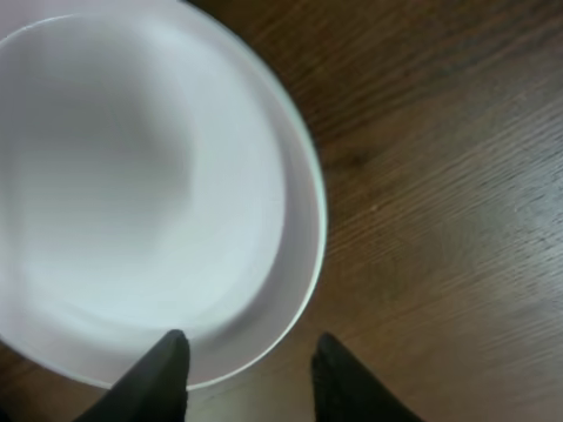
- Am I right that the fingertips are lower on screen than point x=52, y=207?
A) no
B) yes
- B
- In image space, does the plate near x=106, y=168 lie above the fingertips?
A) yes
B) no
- A
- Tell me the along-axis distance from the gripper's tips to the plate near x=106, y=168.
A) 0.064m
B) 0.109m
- B
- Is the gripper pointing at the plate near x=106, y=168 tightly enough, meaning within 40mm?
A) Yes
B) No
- B
